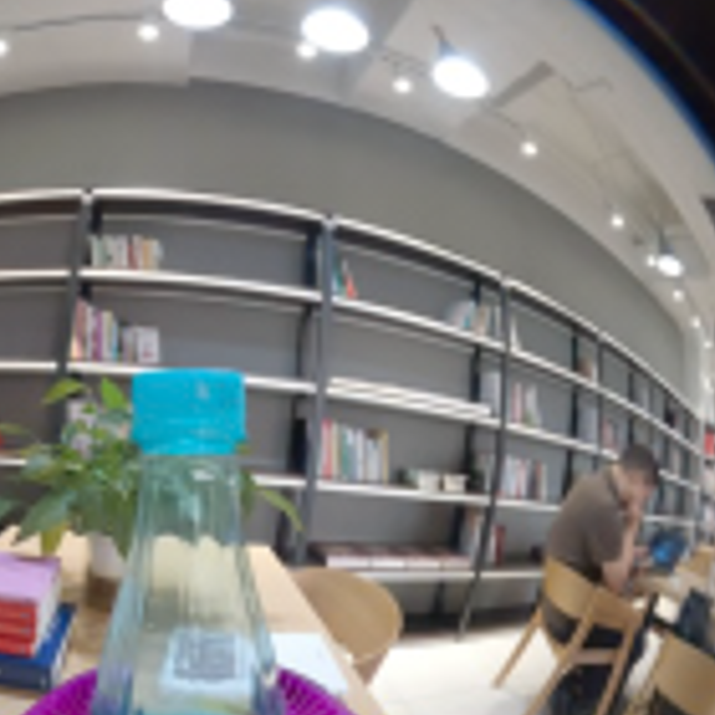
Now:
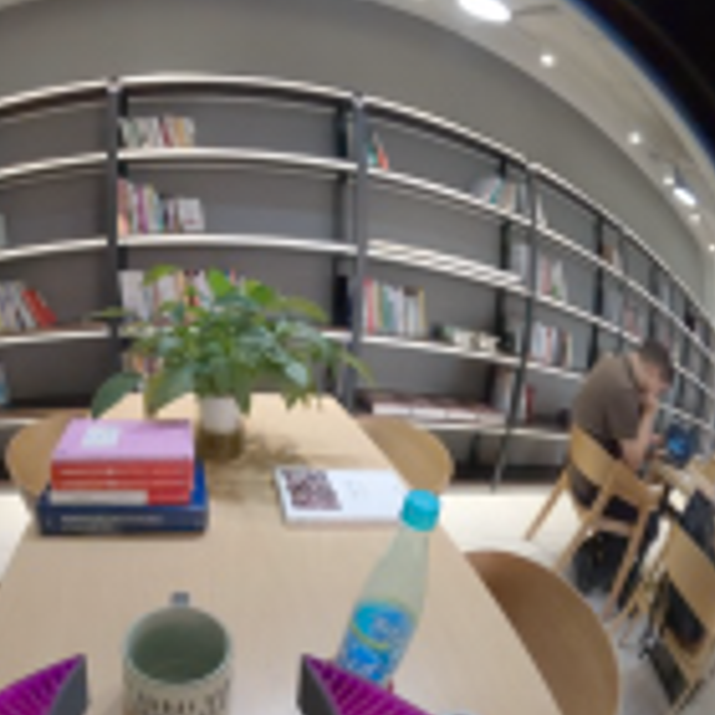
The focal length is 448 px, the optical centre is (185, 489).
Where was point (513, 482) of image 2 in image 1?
[481, 628]
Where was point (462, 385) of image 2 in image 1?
[426, 532]
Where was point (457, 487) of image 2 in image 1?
[414, 640]
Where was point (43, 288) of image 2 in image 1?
out of view
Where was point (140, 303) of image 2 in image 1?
[86, 436]
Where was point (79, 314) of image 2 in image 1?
[25, 441]
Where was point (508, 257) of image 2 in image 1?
[478, 389]
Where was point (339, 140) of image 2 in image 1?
[308, 269]
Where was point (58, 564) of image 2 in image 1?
out of view
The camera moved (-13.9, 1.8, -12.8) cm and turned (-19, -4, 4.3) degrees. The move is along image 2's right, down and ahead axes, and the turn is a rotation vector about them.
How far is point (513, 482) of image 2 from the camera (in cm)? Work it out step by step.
In image 1: (481, 628)
Lens distortion: too large to triangulate
Estimated depth ≈ 235.8 cm
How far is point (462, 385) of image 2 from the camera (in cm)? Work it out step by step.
In image 1: (426, 532)
Lens distortion: too large to triangulate
Estimated depth ≈ 229.4 cm
